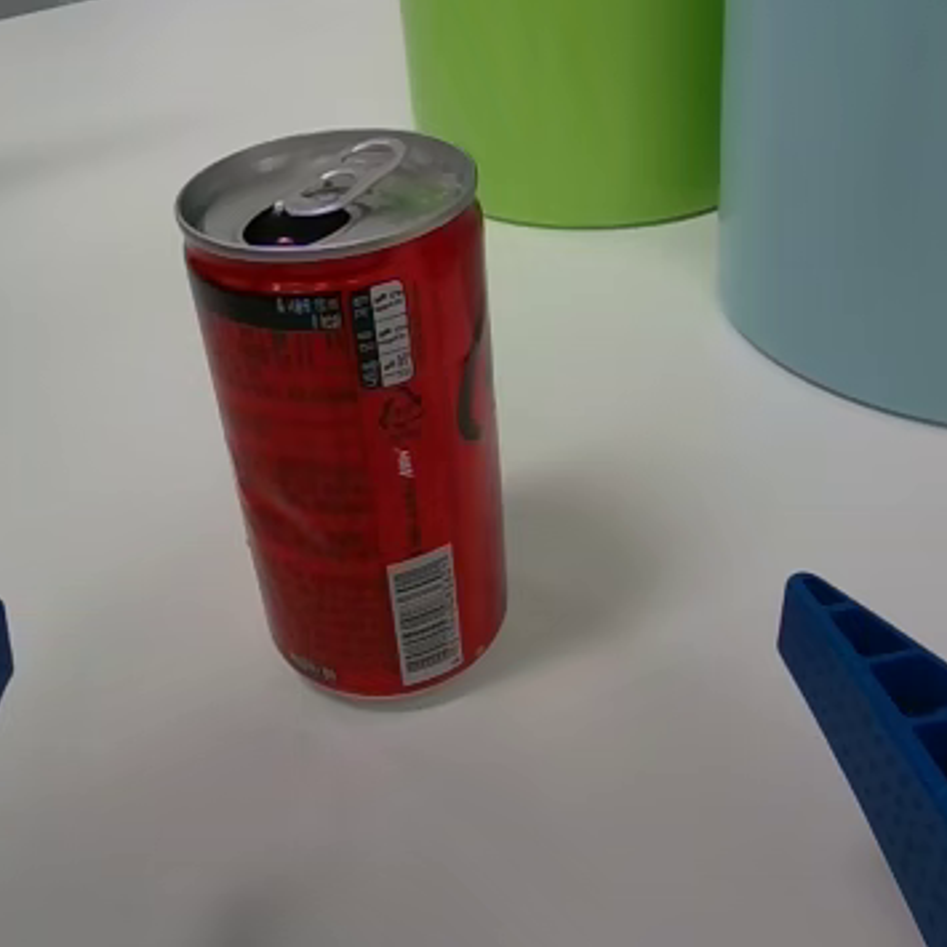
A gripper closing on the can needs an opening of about 1.9 inches.
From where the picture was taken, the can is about 6.7 inches away.
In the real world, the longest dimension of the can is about 4.3 inches.
